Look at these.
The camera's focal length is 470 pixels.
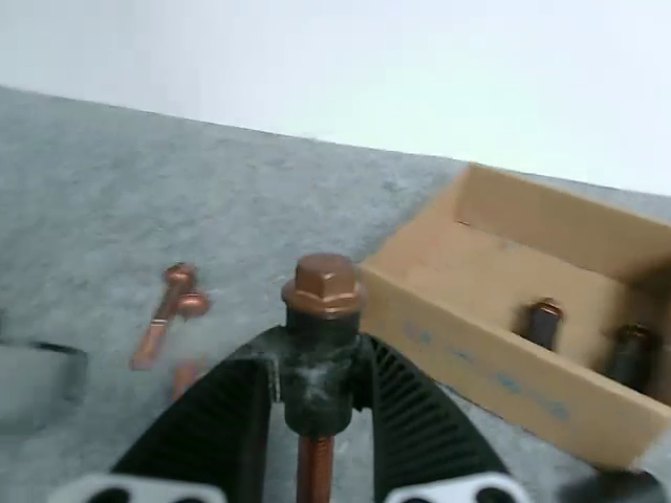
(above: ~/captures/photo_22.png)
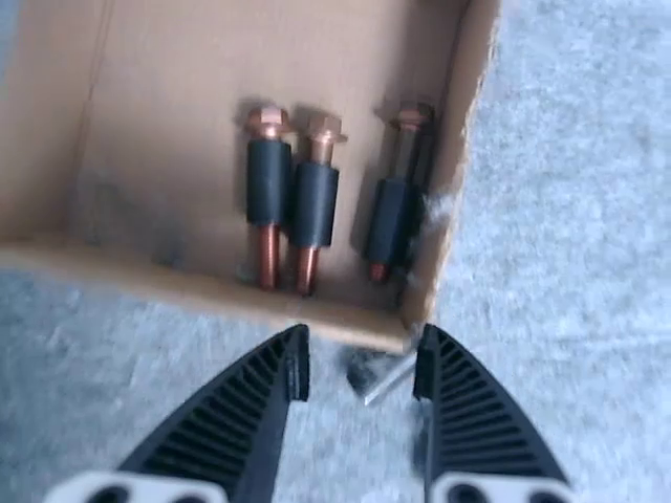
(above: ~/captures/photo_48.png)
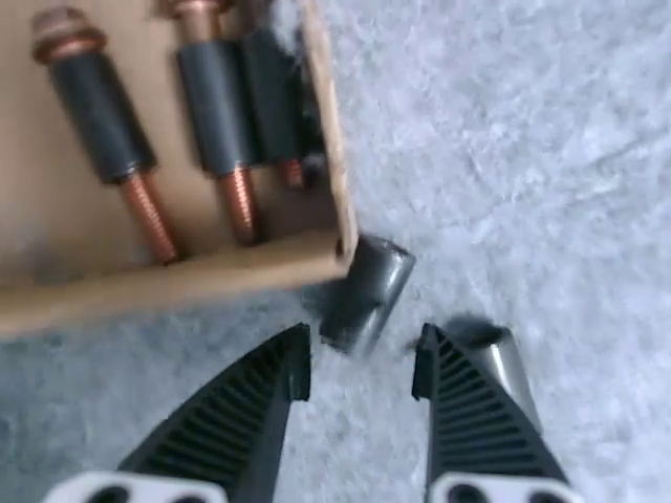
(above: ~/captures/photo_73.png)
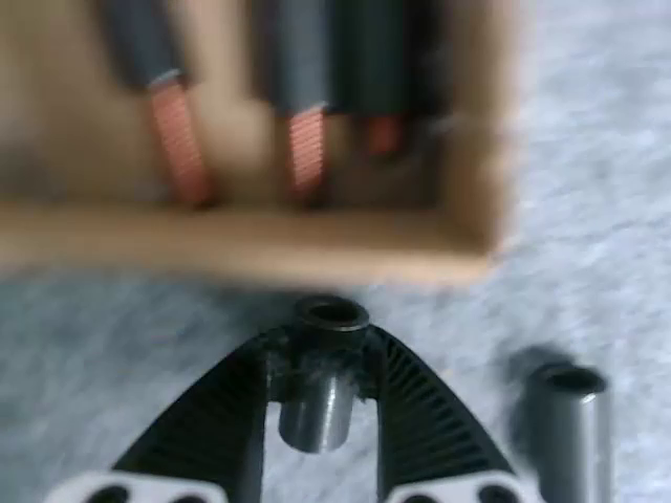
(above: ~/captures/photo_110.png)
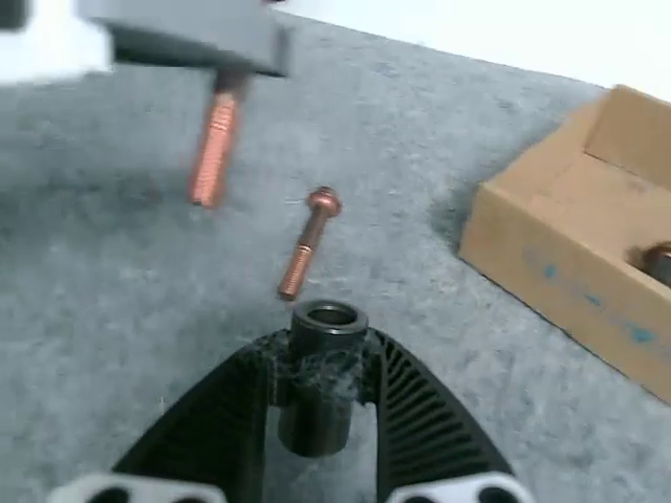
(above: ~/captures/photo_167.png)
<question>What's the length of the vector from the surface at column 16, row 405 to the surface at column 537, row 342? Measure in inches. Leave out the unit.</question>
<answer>9.2</answer>
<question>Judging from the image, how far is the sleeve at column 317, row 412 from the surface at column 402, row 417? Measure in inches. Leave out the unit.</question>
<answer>0.9</answer>
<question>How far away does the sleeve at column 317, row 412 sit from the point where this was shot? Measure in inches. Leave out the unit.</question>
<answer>4.3</answer>
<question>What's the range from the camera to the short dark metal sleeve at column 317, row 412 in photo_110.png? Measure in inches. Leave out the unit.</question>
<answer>4.2</answer>
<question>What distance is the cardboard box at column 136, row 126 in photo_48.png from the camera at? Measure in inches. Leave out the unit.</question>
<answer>8.0</answer>
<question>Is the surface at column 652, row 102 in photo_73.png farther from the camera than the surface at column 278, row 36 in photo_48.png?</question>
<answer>no</answer>
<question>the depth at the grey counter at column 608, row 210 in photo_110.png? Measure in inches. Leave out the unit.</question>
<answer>4.5</answer>
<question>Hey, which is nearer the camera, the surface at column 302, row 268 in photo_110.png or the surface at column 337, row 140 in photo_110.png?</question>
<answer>surface at column 302, row 268 in photo_110.png</answer>
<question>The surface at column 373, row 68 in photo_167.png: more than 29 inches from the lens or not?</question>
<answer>no</answer>
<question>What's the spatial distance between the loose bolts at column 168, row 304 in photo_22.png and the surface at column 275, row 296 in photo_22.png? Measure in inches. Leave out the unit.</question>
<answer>2.5</answer>
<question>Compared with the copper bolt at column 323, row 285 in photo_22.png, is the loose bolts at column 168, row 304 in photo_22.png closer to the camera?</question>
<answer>no</answer>
